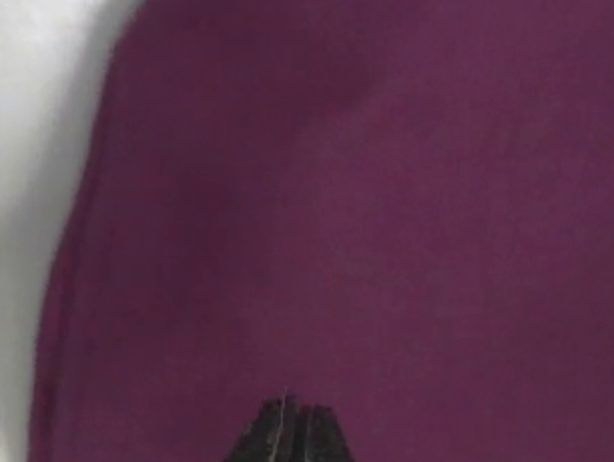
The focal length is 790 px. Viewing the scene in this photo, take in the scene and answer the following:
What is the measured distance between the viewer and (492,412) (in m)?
0.299

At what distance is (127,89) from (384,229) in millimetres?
93

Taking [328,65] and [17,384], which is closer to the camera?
[17,384]

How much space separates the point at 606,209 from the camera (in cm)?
31.5

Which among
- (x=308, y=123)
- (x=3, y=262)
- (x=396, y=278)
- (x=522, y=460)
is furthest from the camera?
(x=522, y=460)

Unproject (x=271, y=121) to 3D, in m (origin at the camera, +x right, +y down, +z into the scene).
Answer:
(-0.010, -0.032, 0.239)

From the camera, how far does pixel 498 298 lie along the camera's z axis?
0.292 metres

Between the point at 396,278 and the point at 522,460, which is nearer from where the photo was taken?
the point at 396,278

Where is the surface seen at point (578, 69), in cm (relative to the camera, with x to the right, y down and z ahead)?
(10.2, -6.0, 29.9)

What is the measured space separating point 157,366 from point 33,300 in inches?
1.61

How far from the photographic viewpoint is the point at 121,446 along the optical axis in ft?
0.772

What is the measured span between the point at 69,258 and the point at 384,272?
0.102 m

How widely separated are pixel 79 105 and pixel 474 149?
13.3 centimetres

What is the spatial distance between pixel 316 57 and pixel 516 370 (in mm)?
145

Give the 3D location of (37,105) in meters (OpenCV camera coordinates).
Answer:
(-0.070, -0.032, 0.212)

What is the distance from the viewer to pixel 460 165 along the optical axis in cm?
27.4

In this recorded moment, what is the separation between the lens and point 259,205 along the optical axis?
0.240 m

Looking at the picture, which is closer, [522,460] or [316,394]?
[316,394]

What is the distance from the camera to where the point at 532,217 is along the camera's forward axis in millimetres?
295

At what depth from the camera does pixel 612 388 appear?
1.100ft

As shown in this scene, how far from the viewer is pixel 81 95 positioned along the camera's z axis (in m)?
0.217

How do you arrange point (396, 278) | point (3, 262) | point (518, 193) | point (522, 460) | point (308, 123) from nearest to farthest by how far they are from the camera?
point (3, 262)
point (308, 123)
point (396, 278)
point (518, 193)
point (522, 460)

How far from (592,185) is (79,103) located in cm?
19.6
